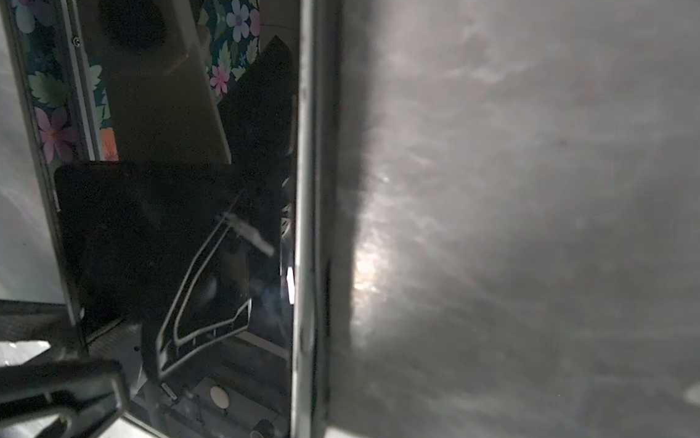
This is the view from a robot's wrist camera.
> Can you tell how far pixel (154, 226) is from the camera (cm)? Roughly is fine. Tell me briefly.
The camera sees pixel (154, 226) at a depth of 9 cm.
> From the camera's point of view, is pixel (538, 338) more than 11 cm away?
No
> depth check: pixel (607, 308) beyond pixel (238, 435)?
No
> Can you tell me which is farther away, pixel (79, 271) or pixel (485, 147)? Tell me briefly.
In this photo, of pixel (79, 271) and pixel (485, 147), the more distant one is pixel (79, 271).
